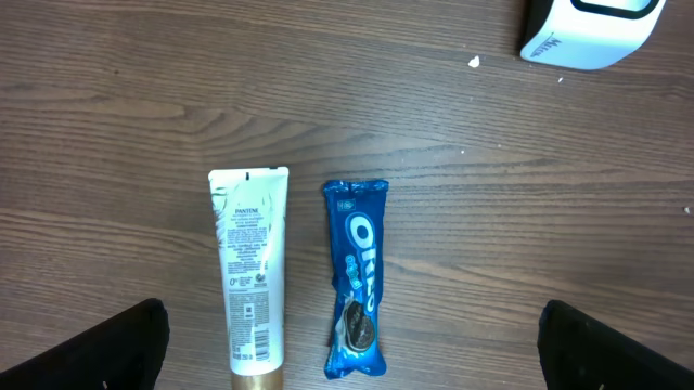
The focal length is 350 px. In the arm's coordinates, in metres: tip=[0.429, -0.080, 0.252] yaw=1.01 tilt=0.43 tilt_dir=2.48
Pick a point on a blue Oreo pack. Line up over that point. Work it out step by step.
Blue Oreo pack: pixel (355, 199)
Where the gripper would land: (336, 224)
Gap right in the picture ≈ 0.018 m
Gap up in the picture ≈ 0.023 m
Picture right, in the arm's axes = (cos(yaw), sin(yaw)) = (cos(1.01), sin(1.01)) = (0.532, 0.847)
Picture up, in the arm's axes = (-sin(yaw), cos(yaw)) = (-0.847, 0.532)
Move = gap right · picture right + gap up · picture up = 0.018 · (0.532, 0.847) + 0.023 · (-0.847, 0.532) = (-0.010, 0.027) m
Goal = tip + move = (0.429, -0.080) + (-0.010, 0.027) = (0.419, -0.053) m
Distance to move = √((-0.010)² + 0.027²) = 0.029 m
Lined up before the move (within 0.02 m)? 0.029 ≥ 0.02, so no
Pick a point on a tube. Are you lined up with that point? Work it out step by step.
Tube: pixel (249, 190)
Where the gripper would land: (336, 224)
Gap right in the picture ≈ -0.083 m
Gap up in the picture ≈ 0.031 m
Picture right, in the arm's axes = (cos(yaw), sin(yaw)) = (cos(1.01), sin(1.01)) = (0.532, 0.847)
Picture up, in the arm's axes = (-sin(yaw), cos(yaw)) = (-0.847, 0.532)
Move = gap right · picture right + gap up · picture up = -0.083 · (0.532, 0.847) + 0.031 · (-0.847, 0.532) = (-0.070, -0.054) m
Goal = tip + move = (0.429, -0.080) + (-0.070, -0.054) = (0.359, -0.134) m
Distance to move = √((-0.070)² + (-0.054)²) = 0.088 m
Lined up (within 0.02 m)? 0.088 ≥ 0.02, so no
